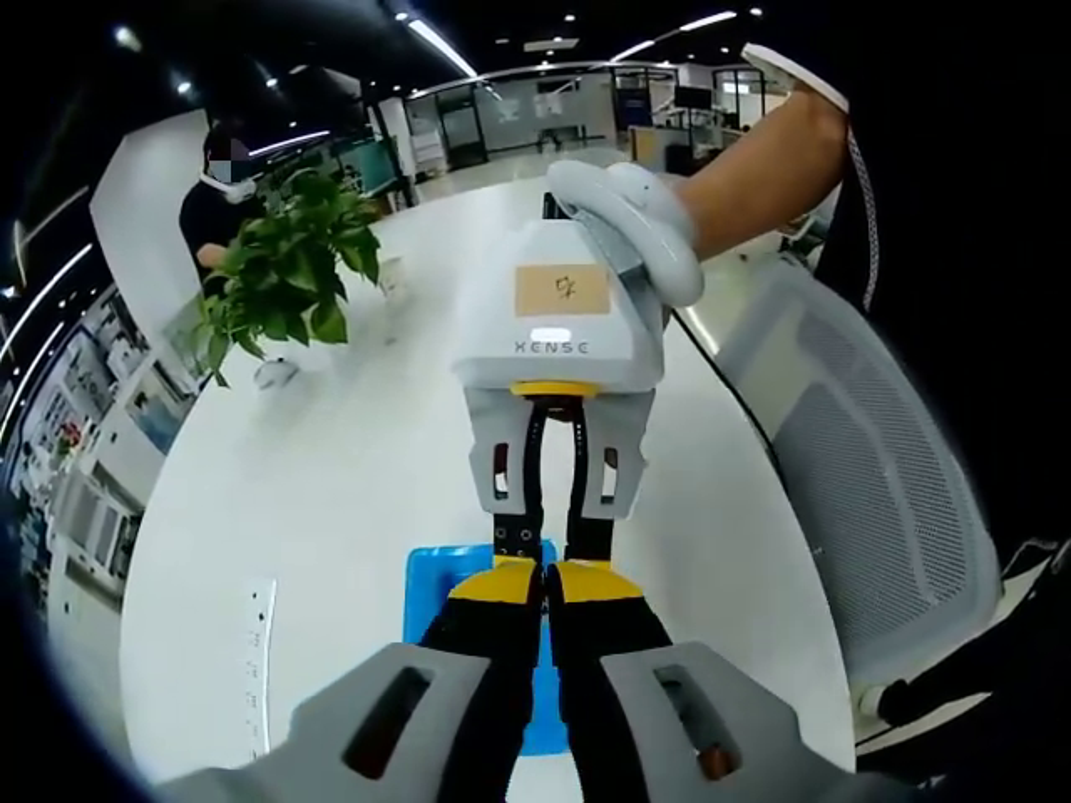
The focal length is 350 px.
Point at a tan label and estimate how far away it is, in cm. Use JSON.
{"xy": [548, 288], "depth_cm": 9.2}
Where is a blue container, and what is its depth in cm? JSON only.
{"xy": [437, 569], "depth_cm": 27.5}
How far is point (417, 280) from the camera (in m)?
0.746
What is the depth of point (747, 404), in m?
0.401
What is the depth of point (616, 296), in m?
0.092
